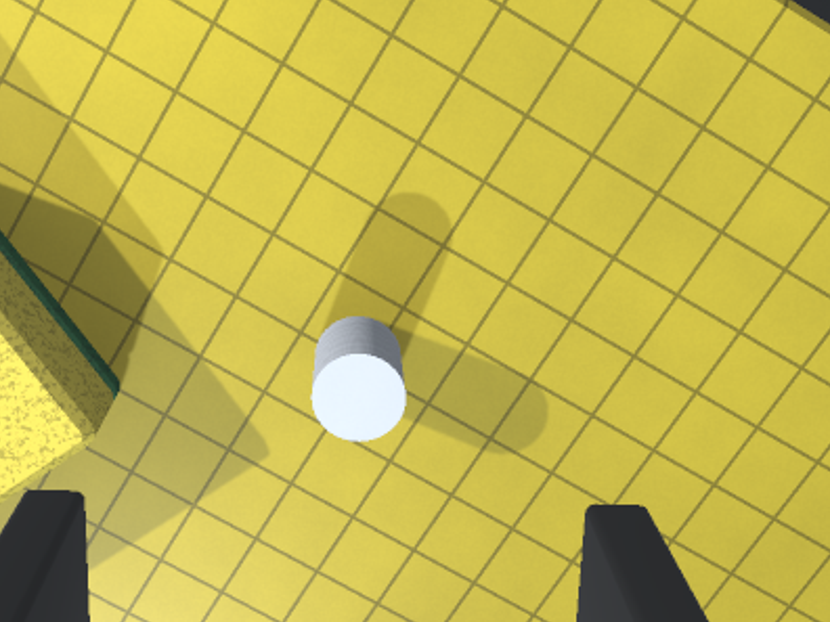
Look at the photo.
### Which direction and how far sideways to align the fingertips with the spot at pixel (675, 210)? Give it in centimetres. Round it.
7 to the right

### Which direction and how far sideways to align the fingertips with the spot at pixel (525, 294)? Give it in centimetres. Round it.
4 to the right

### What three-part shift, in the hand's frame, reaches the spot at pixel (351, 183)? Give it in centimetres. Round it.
0 to the right, 2 up, 11 forward

